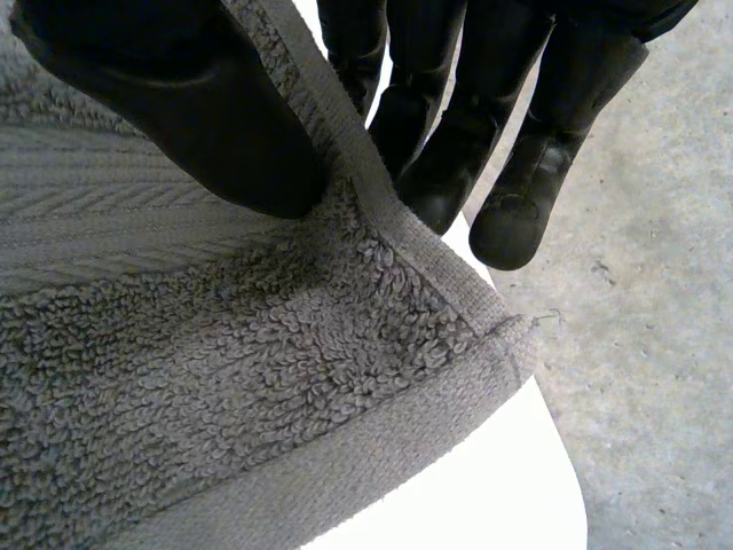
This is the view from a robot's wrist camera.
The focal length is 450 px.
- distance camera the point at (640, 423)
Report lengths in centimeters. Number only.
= 45.9
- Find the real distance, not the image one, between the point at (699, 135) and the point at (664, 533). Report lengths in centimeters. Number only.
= 39.9
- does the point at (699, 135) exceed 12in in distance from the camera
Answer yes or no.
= yes
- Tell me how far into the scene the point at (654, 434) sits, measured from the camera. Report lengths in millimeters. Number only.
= 454
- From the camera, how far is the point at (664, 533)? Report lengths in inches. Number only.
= 18.3
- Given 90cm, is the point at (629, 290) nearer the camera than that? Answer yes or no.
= yes
